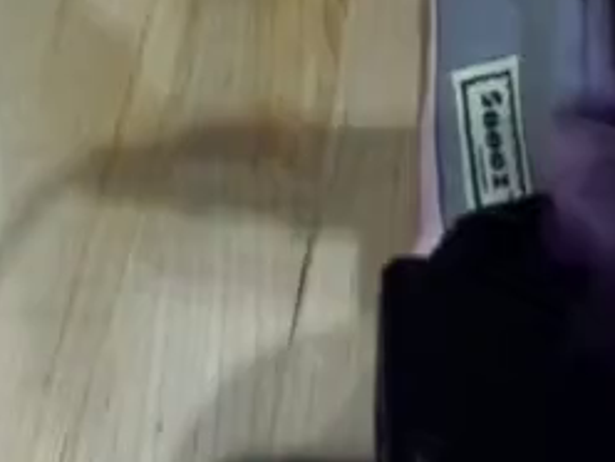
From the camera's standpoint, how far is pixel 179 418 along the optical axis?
275mm

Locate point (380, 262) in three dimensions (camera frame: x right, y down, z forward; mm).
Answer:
(22, 9, 272)

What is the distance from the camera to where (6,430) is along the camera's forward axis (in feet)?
0.92

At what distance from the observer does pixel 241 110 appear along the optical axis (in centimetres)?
27.9

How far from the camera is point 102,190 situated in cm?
28.1

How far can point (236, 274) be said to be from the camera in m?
0.28

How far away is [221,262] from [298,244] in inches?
0.94

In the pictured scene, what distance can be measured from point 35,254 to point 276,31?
0.10 m

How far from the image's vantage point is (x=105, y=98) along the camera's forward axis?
0.28 metres

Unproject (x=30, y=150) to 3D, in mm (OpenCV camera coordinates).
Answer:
(-85, -25, 284)

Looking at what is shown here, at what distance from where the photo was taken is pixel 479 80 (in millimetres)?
204

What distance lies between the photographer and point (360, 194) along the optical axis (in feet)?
0.90

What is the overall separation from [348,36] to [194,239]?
7.9 centimetres

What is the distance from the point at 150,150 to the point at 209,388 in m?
0.07

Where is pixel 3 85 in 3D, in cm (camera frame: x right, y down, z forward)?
(-9.5, -4.6, 28.6)

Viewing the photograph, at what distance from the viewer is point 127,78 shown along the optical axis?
0.927ft

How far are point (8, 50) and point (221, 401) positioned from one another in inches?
5.02

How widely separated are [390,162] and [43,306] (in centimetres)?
11.3
